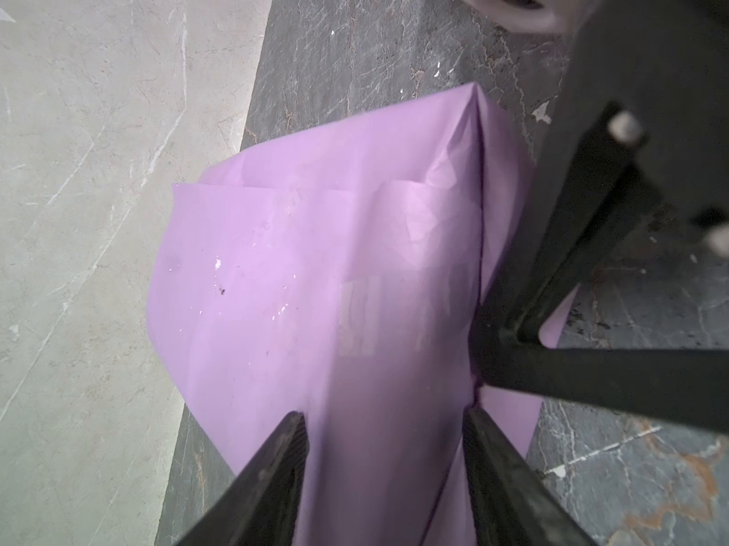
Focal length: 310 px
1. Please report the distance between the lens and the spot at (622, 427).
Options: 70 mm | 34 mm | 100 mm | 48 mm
100 mm
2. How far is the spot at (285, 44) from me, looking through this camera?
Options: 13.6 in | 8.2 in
13.6 in
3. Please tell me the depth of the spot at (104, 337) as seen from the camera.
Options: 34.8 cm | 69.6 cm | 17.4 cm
34.8 cm
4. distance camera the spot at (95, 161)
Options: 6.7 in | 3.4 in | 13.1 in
13.1 in
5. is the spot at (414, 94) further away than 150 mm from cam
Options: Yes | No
Yes
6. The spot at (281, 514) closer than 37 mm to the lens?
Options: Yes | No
No
